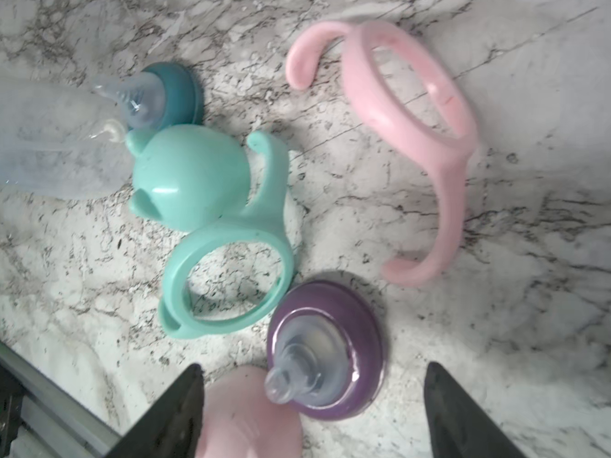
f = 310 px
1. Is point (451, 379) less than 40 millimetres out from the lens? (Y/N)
N
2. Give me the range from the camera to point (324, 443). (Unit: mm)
Estimated at 181 millimetres.
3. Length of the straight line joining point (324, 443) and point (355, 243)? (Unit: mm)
About 107 millimetres, straight-line.
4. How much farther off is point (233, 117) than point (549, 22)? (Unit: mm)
Something like 84 millimetres.
